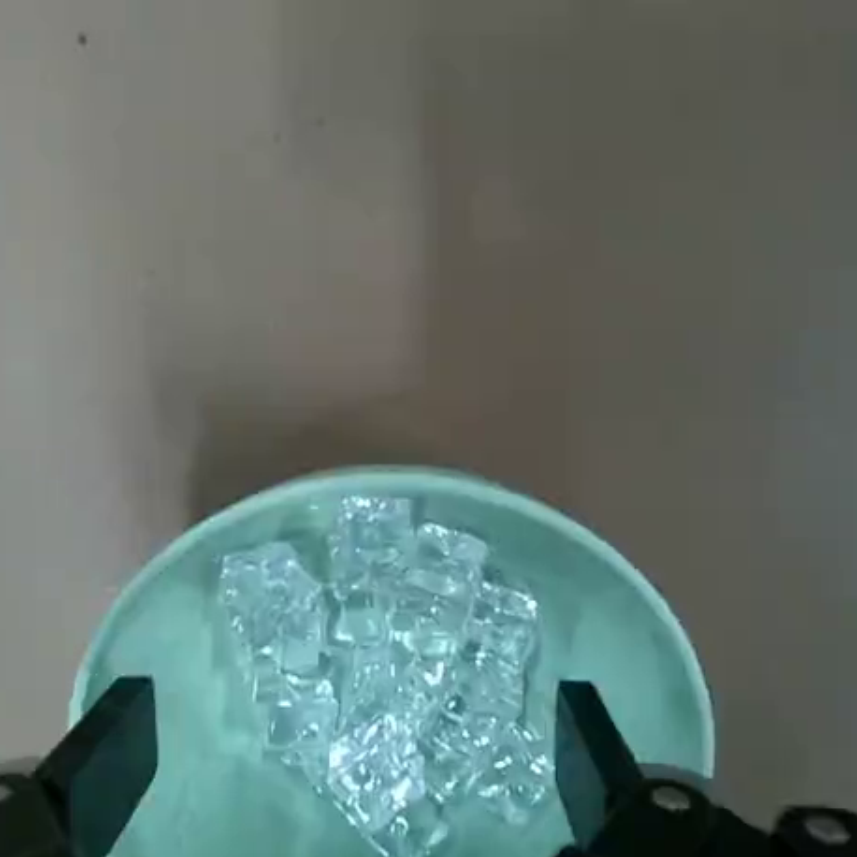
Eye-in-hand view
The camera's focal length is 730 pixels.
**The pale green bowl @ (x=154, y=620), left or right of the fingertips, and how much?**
Left by 0.047 m

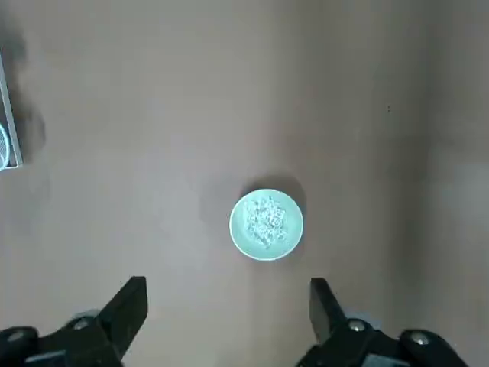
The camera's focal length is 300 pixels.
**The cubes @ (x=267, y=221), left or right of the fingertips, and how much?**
Right by 0.042 m

